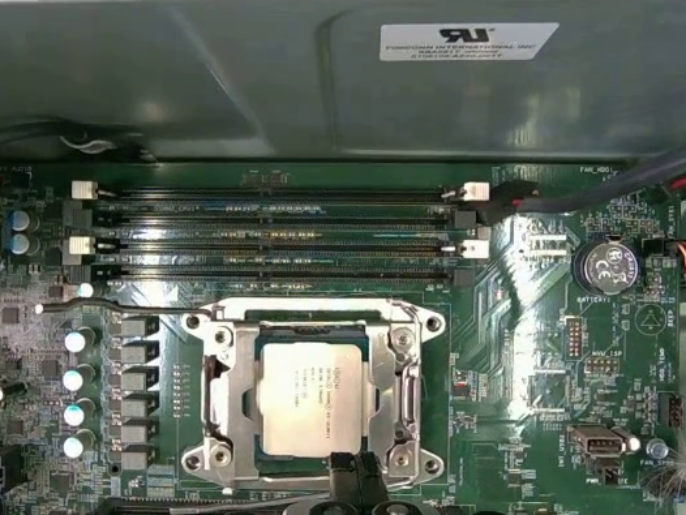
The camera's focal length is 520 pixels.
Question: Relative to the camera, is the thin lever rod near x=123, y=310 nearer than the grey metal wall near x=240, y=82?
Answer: No.

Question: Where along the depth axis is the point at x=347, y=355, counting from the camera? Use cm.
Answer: 19.3 centimetres.

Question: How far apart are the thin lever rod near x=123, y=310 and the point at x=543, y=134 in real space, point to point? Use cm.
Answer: 16.5 centimetres.

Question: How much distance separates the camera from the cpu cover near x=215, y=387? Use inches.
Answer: 7.4 inches.

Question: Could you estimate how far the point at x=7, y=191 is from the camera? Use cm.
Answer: 20.1 centimetres.

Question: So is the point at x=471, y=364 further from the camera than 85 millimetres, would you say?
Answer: Yes.

